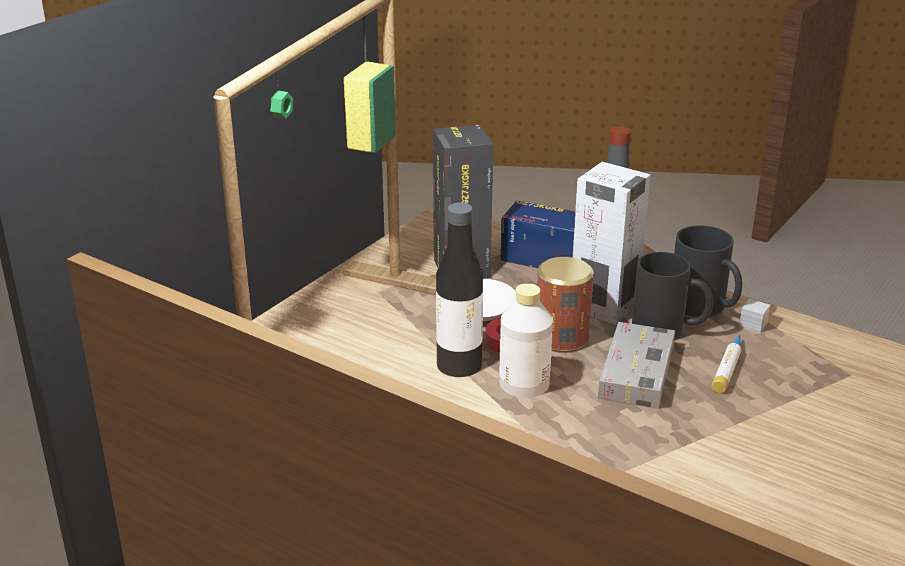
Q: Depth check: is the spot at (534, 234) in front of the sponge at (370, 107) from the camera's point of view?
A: No
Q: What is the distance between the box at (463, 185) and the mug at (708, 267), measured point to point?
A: 0.36 m
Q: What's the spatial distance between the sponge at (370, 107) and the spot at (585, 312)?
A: 0.39 m
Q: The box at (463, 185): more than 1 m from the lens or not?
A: Yes
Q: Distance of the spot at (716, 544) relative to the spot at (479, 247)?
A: 0.82 m
